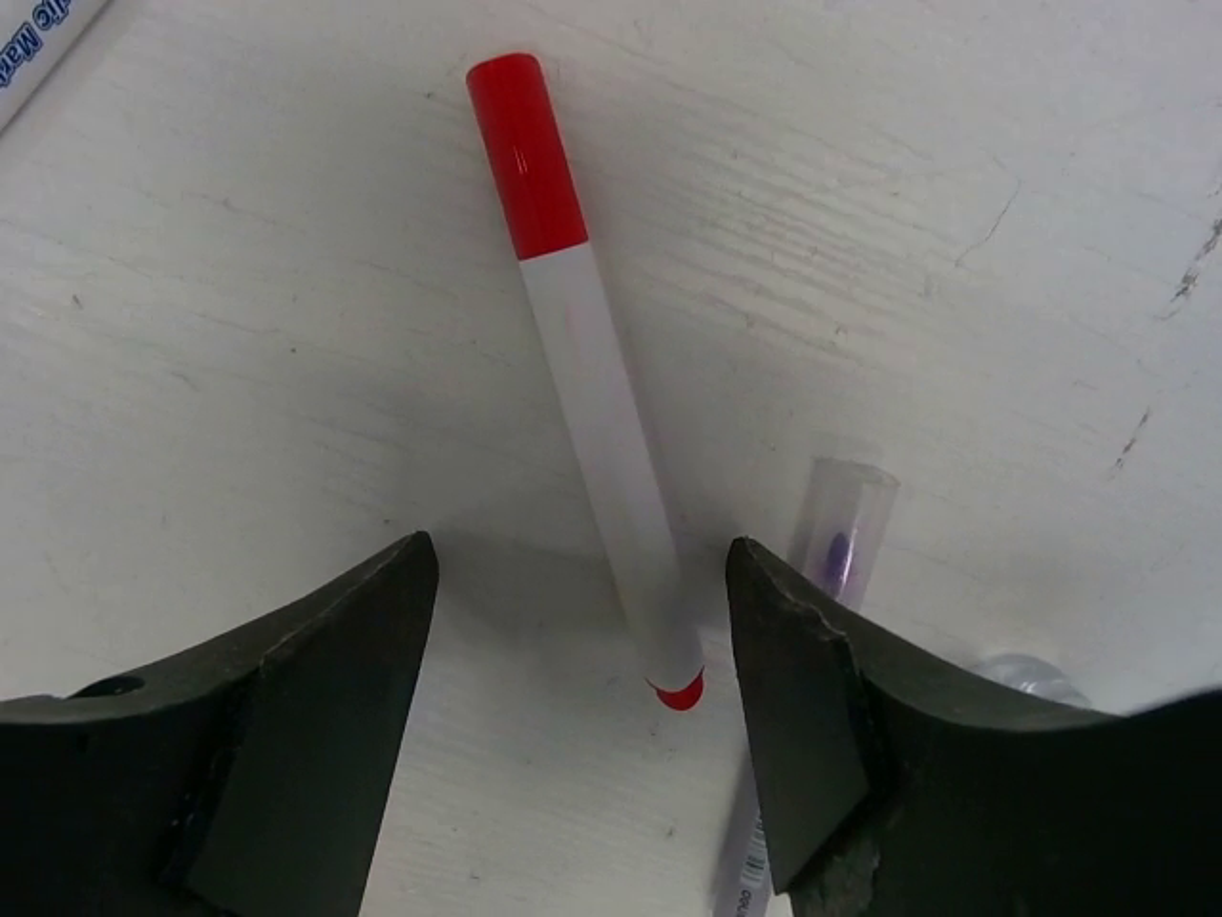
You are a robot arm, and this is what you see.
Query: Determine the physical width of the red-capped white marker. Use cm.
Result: 1.3 centimeters
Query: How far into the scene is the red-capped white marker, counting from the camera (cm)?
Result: 11.5 centimeters
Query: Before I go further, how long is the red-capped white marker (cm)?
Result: 12.6 centimeters
